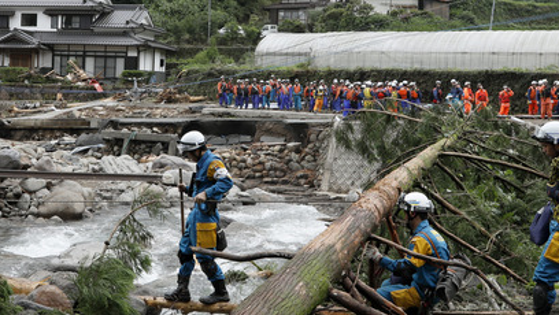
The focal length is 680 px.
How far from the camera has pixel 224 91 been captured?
97.0ft

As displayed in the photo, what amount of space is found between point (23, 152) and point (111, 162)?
92.7 inches

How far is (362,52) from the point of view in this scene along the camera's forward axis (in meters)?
31.5

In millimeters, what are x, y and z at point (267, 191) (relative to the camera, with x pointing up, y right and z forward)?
(-812, -317, 17284)

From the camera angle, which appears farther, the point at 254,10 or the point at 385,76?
the point at 254,10

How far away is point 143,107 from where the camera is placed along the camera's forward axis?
27.6m

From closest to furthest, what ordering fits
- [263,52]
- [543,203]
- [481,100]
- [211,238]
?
1. [211,238]
2. [543,203]
3. [481,100]
4. [263,52]

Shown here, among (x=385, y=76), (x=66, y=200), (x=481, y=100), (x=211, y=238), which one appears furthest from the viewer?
(x=385, y=76)

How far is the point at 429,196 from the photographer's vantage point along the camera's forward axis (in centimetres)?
813

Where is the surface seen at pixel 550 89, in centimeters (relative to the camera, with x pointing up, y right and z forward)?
(252, 972, 2544)

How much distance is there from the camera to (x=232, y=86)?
30219mm

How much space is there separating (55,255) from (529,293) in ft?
21.2

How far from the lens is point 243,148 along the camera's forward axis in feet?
70.7

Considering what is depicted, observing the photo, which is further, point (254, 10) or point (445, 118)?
point (254, 10)

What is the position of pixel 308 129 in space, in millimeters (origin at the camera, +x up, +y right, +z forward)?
(941, 926, 22294)

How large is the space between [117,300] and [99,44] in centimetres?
3460

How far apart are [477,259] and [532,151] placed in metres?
3.34

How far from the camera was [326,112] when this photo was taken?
2484 cm

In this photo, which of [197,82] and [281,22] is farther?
[281,22]

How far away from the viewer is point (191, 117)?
78.2 ft

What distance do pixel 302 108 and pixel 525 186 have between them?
1966cm

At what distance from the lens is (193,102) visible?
1240 inches

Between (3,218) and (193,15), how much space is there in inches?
1380
